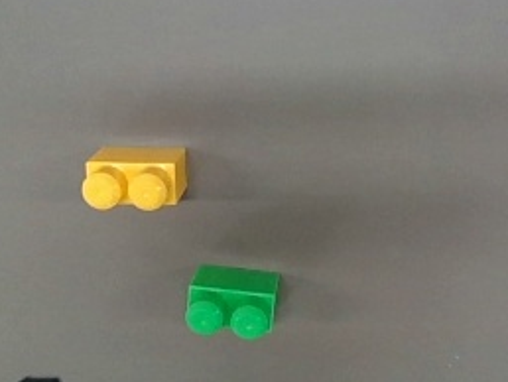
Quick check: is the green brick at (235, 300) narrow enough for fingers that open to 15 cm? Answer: yep
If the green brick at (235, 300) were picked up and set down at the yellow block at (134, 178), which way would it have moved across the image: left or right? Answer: left
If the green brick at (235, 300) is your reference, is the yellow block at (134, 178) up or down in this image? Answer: up
